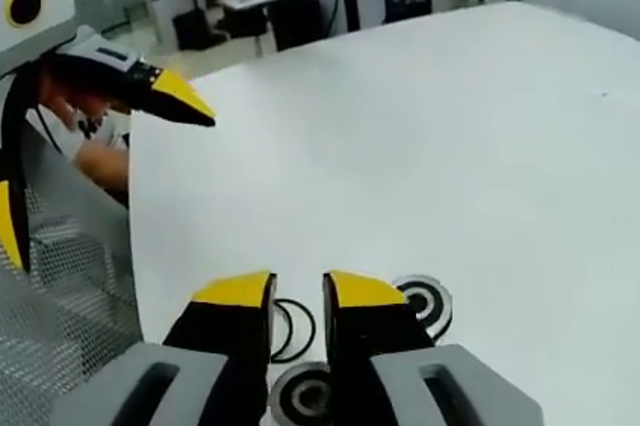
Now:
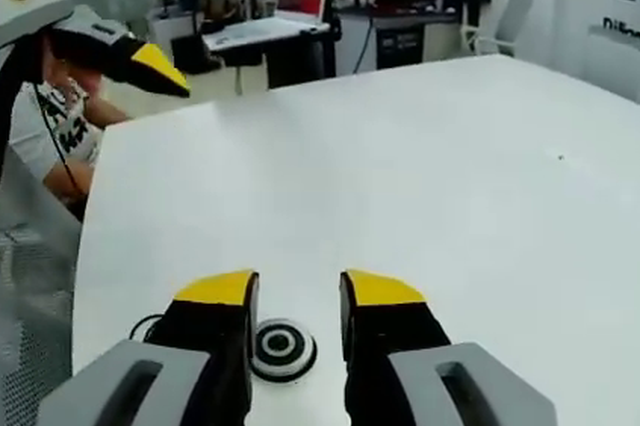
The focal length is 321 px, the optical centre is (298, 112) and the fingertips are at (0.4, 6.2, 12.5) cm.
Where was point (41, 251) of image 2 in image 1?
[83, 243]
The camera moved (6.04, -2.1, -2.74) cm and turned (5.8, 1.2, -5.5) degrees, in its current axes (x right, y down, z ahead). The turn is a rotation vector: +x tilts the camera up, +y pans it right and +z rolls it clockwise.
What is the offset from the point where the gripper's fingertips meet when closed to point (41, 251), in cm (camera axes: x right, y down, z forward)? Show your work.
In image 1: (83, 243)
Lens distortion: too large to triangulate
Estimated depth ≈ 20.4 cm
Right of the camera ≈ -23.8 cm
Down from the camera ≈ 12.9 cm
Offset = (right, down, depth) − fingertips = (-23.8, 12.9, 20.4) − (0.4, 6.2, 12.5) = (-24.2, 6.7, 7.9) cm
Is that point where the fingertips would close? no
